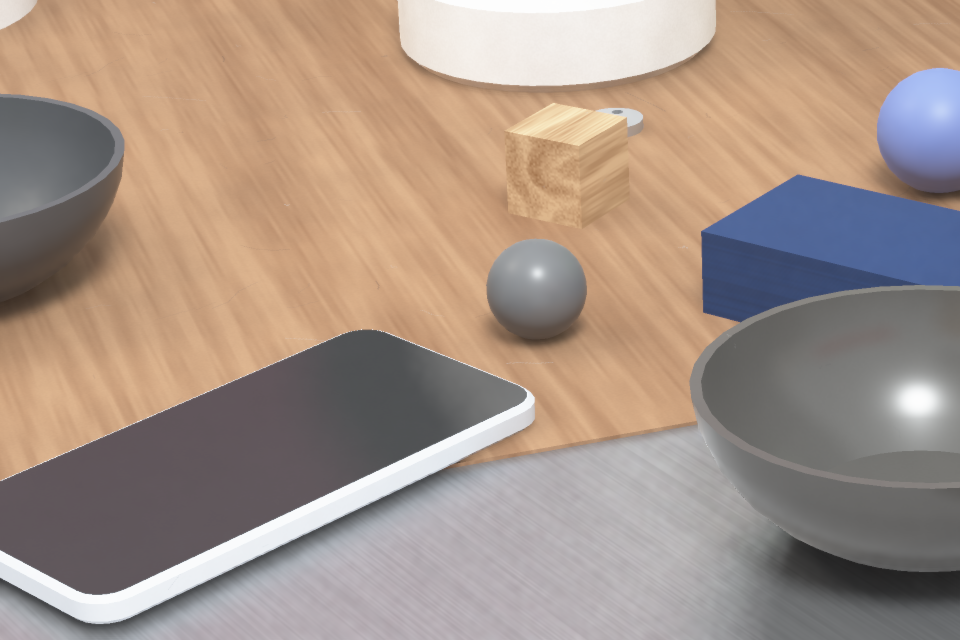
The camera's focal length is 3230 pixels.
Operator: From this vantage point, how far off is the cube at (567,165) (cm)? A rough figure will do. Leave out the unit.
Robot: 102
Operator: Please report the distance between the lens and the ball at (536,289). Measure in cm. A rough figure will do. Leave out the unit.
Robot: 93
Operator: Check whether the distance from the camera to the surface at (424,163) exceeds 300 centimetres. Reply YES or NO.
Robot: NO
